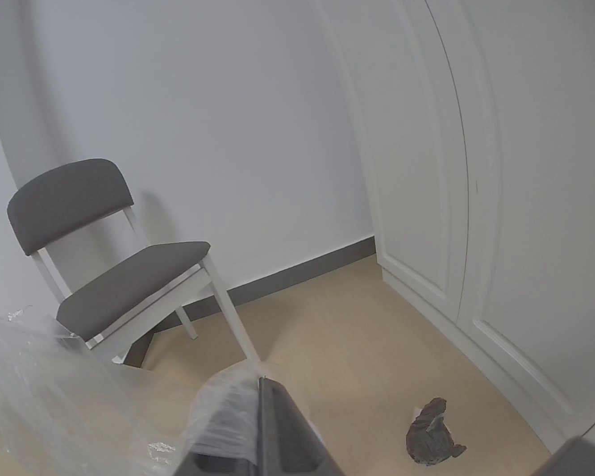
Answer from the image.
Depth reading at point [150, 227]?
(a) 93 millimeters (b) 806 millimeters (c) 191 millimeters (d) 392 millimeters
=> b
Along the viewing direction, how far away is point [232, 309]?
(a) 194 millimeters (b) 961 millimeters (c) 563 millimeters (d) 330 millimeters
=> c
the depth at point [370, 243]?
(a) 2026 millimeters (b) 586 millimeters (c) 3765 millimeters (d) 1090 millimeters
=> d
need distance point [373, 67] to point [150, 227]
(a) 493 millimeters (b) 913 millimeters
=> b
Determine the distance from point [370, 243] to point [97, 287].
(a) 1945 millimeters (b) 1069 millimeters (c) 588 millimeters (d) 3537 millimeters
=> b
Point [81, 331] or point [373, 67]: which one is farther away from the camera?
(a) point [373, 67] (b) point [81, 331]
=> a
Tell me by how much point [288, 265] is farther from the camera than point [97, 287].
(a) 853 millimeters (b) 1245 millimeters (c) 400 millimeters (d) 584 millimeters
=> d
